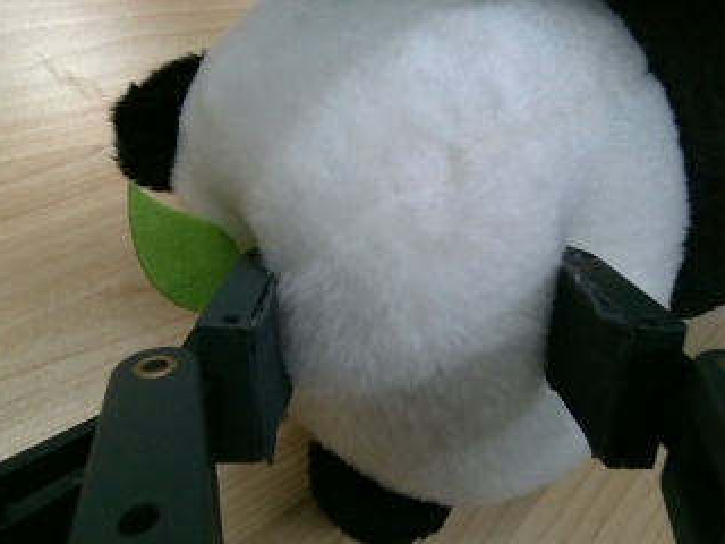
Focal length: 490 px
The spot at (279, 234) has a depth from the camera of 98 millimetres.
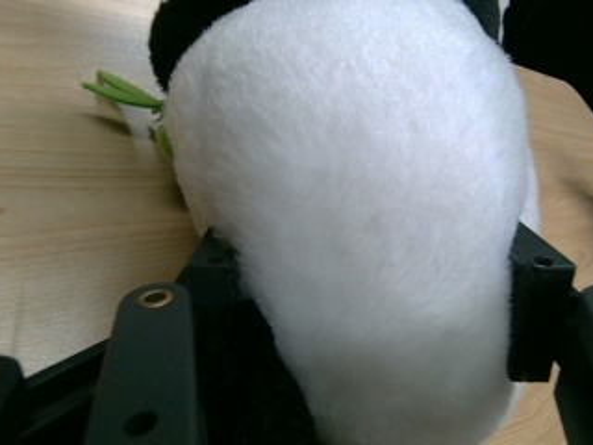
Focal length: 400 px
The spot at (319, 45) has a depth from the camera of 74 millimetres.
